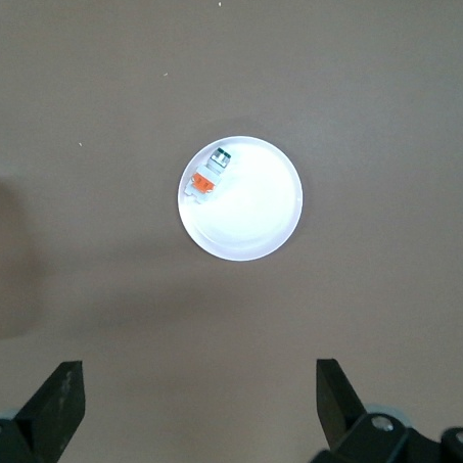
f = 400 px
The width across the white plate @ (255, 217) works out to 18.6 cm.
